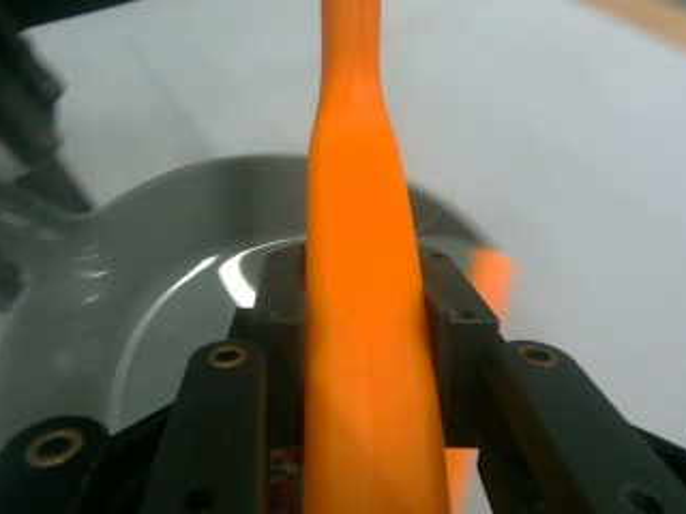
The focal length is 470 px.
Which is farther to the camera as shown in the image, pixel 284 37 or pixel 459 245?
pixel 284 37

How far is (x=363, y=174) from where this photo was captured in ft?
0.35

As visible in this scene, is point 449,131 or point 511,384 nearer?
point 511,384

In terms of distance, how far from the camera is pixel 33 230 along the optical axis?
0.17m

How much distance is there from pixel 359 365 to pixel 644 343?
0.532 feet

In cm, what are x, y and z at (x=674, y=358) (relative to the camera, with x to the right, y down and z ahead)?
(12.8, 3.9, 18.8)

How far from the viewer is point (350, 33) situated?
0.423 feet

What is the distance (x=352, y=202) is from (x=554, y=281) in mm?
141

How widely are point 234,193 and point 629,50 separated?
0.941 ft

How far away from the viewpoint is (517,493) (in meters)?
0.07

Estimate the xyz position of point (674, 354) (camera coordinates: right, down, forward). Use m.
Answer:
(0.129, 0.038, 0.189)

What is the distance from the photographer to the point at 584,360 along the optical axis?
0.19 m

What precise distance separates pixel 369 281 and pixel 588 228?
17.9cm

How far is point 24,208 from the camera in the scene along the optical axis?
167 mm

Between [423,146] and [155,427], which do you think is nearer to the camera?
[155,427]

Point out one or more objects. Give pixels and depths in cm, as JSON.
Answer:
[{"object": "spatula", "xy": [363, 266], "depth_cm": 9.1}, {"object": "pan", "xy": [125, 290], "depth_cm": 19.8}]

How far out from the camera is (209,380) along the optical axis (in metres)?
0.06

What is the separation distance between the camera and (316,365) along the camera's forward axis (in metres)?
0.08
